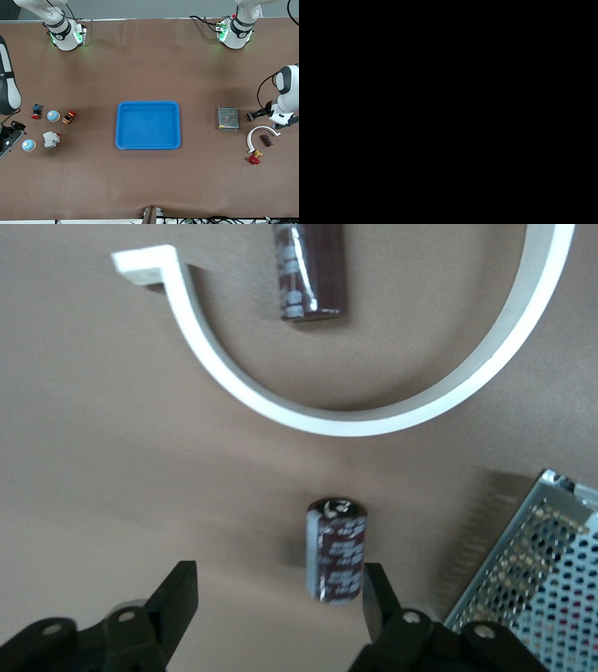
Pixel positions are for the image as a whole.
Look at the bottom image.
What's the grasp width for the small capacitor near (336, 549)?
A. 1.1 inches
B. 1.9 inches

A

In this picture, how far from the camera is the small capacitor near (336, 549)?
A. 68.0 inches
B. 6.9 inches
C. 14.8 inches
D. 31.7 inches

B

